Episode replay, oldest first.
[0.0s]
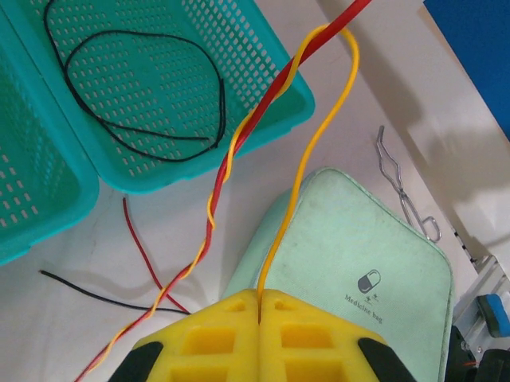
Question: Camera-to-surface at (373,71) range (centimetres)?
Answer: Depth: 68.1 centimeters.

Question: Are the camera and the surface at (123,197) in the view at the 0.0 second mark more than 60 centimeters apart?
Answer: no

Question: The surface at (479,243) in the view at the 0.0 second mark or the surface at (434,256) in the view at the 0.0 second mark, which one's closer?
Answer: The surface at (434,256) in the view at the 0.0 second mark, I think.

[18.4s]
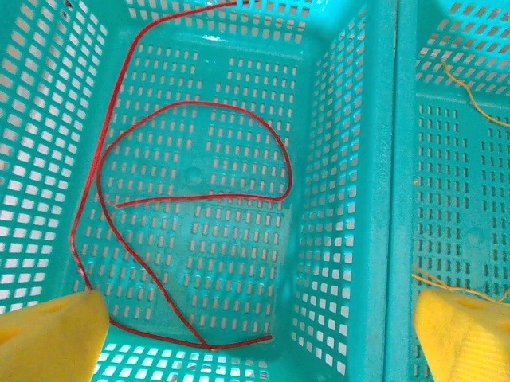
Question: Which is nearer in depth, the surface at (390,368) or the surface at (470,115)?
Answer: It's the surface at (390,368).

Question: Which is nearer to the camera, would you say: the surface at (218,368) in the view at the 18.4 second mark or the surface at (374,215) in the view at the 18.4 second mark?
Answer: The surface at (374,215) in the view at the 18.4 second mark.

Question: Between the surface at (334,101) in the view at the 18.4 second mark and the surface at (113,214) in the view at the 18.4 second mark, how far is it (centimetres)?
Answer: About 20.9 centimeters, straight-line.

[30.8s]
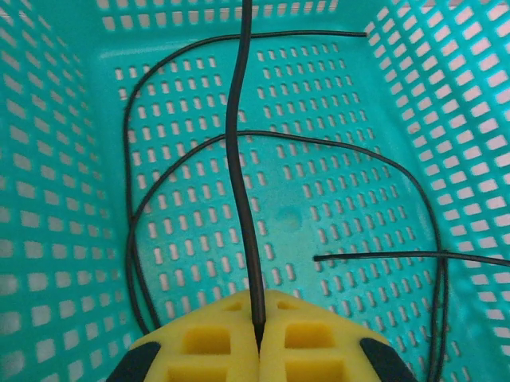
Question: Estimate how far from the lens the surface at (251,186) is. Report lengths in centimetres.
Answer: 19.9 centimeters or so.

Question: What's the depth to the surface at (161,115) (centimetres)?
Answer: Its depth is about 20.1 centimeters.

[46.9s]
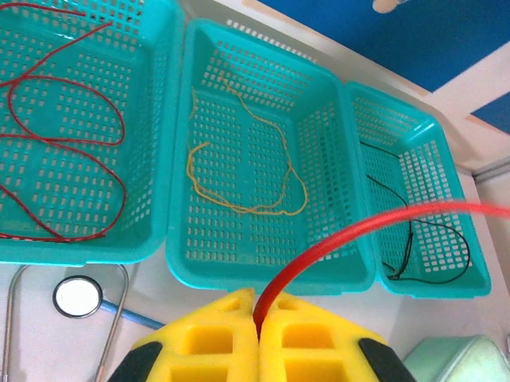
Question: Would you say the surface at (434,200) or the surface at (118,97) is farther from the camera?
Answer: Farther: the surface at (434,200)

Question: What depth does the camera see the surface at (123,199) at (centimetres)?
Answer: The camera is 36.4 centimeters from the surface at (123,199).

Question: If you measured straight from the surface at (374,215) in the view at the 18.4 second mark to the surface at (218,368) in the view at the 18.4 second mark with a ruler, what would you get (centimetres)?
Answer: Straight line: 15.9 centimeters.

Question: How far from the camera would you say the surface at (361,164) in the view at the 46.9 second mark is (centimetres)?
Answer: Around 45.7 centimeters.

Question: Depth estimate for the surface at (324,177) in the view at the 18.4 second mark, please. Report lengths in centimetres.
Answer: That's 24.3 centimeters.

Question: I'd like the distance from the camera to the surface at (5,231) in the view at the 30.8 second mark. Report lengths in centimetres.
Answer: 9.4 centimeters or so.

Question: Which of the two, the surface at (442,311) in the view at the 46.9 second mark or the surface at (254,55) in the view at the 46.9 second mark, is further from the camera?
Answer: Looks like the surface at (442,311) in the view at the 46.9 second mark.

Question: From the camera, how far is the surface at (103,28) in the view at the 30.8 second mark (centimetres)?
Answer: It's about 19.2 centimeters away.

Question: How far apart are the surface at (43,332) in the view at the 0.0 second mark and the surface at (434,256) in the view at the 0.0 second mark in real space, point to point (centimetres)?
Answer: Best guess: 45.3 centimeters.

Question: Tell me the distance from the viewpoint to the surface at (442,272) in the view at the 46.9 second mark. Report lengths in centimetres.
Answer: Maybe 55.7 centimeters.

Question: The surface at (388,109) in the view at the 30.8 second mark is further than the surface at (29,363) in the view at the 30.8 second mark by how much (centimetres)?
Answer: The surface at (388,109) in the view at the 30.8 second mark sits 13.9 centimeters further back.

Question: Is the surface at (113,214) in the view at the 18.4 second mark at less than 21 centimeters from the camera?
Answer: no

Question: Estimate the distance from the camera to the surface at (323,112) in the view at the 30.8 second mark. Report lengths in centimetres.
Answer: 22.4 centimeters or so.

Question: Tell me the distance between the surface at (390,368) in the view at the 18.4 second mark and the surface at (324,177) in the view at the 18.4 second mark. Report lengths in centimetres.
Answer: approx 13.1 centimeters

